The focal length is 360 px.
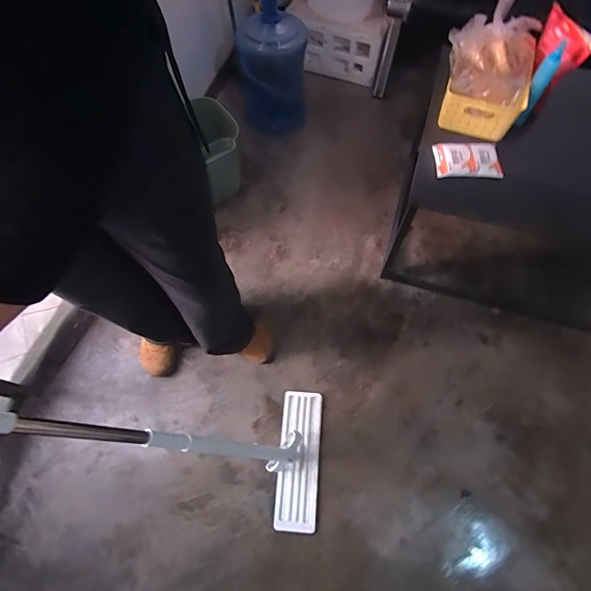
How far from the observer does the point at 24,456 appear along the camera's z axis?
1084 mm

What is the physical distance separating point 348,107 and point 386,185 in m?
0.470

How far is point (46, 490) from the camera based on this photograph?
103.6 cm

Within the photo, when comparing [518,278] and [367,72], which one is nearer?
[518,278]

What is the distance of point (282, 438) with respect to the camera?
1.050 metres

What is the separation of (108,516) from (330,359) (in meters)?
0.735

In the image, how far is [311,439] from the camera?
1.062 m

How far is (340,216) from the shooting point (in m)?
1.373

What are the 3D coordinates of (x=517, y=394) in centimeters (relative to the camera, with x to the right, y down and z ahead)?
(67.2, 29.9, 109.0)

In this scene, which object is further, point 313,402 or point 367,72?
point 367,72

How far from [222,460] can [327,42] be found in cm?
166.3

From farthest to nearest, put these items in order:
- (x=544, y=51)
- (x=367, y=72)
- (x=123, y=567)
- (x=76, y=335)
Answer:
(x=367, y=72) → (x=76, y=335) → (x=123, y=567) → (x=544, y=51)

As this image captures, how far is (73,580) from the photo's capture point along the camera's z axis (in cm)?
96.3

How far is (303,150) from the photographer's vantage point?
1.520 meters

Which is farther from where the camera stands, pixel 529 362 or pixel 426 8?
pixel 426 8

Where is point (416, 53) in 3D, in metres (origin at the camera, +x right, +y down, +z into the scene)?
(0.485, -0.971, 1.385)

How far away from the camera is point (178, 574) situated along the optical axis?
3.170 ft

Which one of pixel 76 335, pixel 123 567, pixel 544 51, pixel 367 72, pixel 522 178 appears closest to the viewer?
pixel 544 51

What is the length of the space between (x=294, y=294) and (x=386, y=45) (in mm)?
1120

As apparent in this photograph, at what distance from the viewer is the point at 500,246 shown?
1.301 m

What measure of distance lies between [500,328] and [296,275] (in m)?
0.693

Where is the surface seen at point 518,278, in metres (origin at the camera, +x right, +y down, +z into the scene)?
(0.799, -0.060, 1.270)

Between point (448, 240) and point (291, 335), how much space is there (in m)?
0.717
